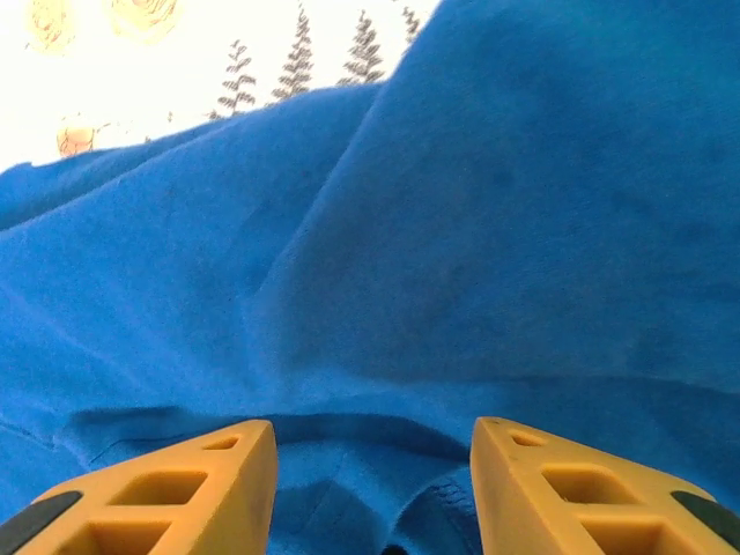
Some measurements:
(1) what is distance of point x=223, y=423 to the camera
Solution: about 13.8 cm
(2) So how far away from us is point x=593, y=412 in this picture?
Solution: about 9.4 cm
(3) How far away does point x=348, y=459 sit from the point where this was shot?
Solution: about 11.6 cm
(4) Not the pixel distance, the real one: how far is point x=606, y=399 from point x=223, y=423?
Solution: about 10.5 cm
(5) what depth is point x=209, y=212 at
Solution: about 10.6 cm
(6) From the camera's point of view, is point x=237, y=226 more than 8 cm away? True or false?
Solution: true
